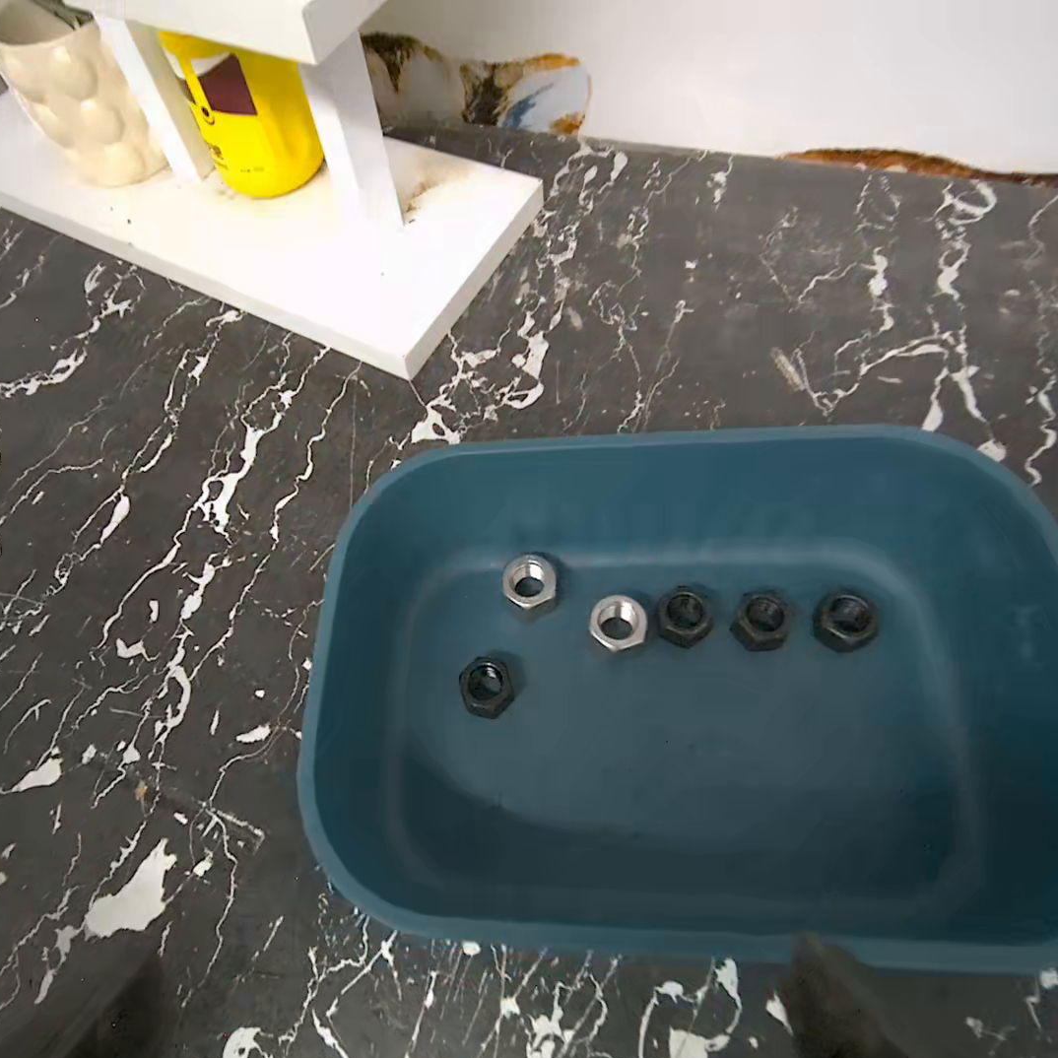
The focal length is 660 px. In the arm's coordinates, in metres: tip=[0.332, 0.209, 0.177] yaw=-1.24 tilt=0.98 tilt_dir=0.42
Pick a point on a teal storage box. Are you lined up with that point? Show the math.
Teal storage box: at (738, 900)
Going straight down, the gripper lands at: (540, 987)
Error right in the picture ≈ 0.071 m
Error up in the picture ≈ 0.025 m
Picture right, in the arm's axes = (cos(yaw), sin(yaw)) = (cos(-1.24), sin(-1.24)) = (0.325, -0.946)
Picture up, in the arm's axes = (-sin(yaw), cos(yaw)) = (0.946, 0.325)
Move = error right · picture right + error up · picture up = 0.071 · (0.325, -0.946) + 0.025 · (0.946, 0.325) = (0.047, -0.059) m
New position = tip + move = (0.332, 0.209) + (0.047, -0.059) = (0.379, 0.150) m
Length of the move = √(0.047² + (-0.059)²) = 0.075 m
Lined up (within 0.02 m)? 0.075 ≥ 0.02, so no
